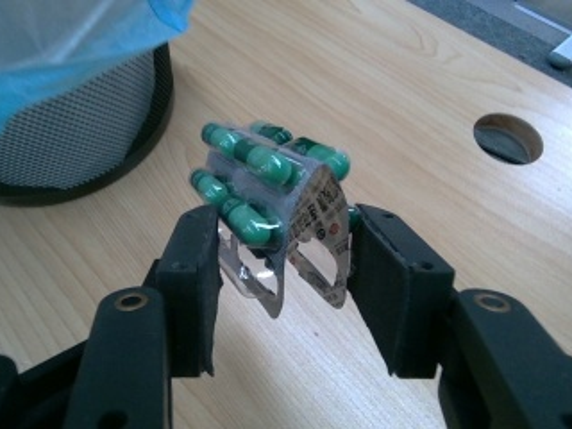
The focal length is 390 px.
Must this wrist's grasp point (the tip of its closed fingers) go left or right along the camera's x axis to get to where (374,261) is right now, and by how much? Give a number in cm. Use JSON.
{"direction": "right", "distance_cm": 2.1}

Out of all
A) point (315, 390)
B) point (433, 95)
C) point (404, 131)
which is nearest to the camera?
point (315, 390)

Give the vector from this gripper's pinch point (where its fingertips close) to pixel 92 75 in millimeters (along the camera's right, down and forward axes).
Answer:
(-81, -65, 45)

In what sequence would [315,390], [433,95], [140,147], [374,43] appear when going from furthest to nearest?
[374,43] → [433,95] → [140,147] → [315,390]

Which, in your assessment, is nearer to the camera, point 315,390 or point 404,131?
point 315,390

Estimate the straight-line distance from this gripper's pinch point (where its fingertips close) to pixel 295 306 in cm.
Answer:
12.8

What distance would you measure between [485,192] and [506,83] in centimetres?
11.6

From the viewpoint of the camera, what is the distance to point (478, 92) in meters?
0.329

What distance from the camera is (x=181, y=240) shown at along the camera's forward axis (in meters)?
0.083

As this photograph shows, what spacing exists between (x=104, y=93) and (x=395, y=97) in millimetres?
220

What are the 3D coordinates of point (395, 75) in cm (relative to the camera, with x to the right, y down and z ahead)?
(9.1, -11.5, 33.2)

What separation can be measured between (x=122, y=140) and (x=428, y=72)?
0.253 m

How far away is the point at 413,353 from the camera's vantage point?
3.14 inches

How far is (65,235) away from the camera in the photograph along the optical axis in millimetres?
242

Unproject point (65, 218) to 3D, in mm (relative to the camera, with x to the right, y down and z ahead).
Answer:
(-148, 3, 248)

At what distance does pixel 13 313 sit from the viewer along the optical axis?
8.49 inches

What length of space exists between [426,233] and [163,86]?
0.208 metres

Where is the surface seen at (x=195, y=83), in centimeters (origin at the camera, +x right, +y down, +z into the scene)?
(-7.5, -10.9, 31.5)

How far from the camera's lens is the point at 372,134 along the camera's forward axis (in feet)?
0.983

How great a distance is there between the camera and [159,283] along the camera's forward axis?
7.0 cm

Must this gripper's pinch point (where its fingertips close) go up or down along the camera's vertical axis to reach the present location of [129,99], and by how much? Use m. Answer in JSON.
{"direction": "up", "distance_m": 0.079}

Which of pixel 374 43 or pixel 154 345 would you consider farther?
pixel 374 43

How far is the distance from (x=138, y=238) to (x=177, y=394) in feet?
0.322

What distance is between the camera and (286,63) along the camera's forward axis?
1.090 feet

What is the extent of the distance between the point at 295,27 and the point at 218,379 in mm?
304

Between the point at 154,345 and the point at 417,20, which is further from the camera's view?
the point at 417,20

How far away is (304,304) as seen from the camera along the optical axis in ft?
0.761
